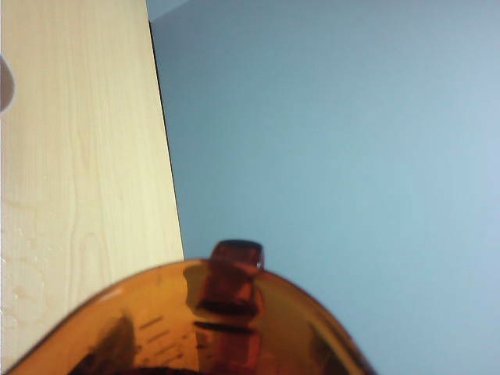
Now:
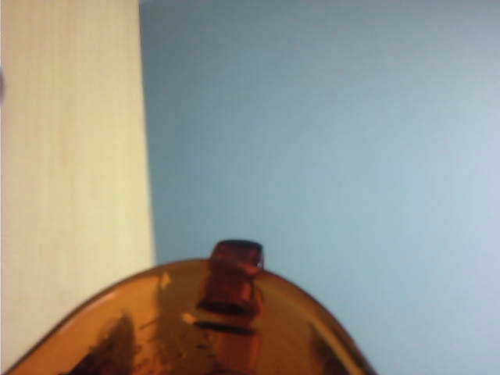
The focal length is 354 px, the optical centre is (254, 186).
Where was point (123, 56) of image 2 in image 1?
[136, 61]
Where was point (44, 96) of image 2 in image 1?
[61, 102]
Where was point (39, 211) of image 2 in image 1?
[64, 213]
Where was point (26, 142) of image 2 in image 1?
[46, 147]
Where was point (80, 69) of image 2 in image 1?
[95, 75]
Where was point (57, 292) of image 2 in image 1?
[88, 293]
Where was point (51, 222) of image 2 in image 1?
[77, 224]
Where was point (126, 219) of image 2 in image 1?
[152, 219]
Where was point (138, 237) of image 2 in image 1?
[166, 237]
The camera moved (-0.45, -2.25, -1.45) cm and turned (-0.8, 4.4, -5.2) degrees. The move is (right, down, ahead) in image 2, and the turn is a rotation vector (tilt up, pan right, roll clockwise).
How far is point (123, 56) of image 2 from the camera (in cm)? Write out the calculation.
In image 1: (136, 61)
Lens distortion: small
Corrected for the turn = (136, 61) rotated by (0.8, -4.4, 5.2) degrees = (117, 40)
Disparity in y = 40 - 56 = -16 px
Pixels from centre = 40 - 186 = -146 px
Depth = (focal length * move down - pixels from centre * move ahead) / disparity = (354 * (-2.25) - (-146) * (-1.45)) / (-16) = (-796.5 - 211.7) / (-16) = -1008.2 / (-16) = 63.0 cm
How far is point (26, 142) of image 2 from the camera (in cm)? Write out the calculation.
In image 1: (46, 147)
Lens distortion: small
Corrected for the turn = (46, 147) rotated by (0.8, -4.4, 5.2) degrees = (12, 119)
Disparity in y = 119 - 142 = -23 px
Pixels from centre = 119 - 186 = -67 px
Depth = (focal length * move down - pixels from centre * move ahead) / disparity = (354 * (-2.25) - (-67) * (-1.45)) / (-23) = (-796.5 - 97.15) / (-23) = -893.65 / (-23) = 38.9 cm
